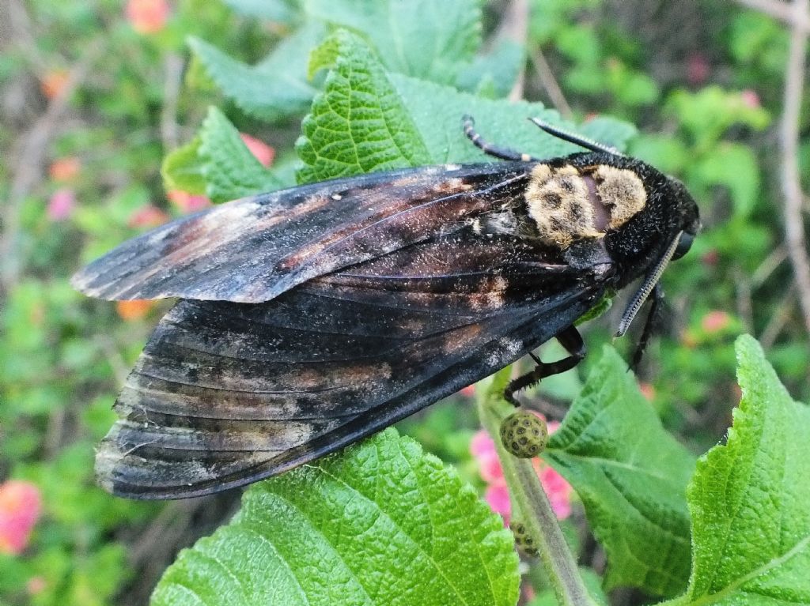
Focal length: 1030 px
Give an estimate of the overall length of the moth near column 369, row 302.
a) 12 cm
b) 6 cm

b) 6 cm

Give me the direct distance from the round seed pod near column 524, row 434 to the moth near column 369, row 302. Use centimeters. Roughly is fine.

2 cm

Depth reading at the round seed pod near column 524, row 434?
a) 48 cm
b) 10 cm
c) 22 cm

b) 10 cm

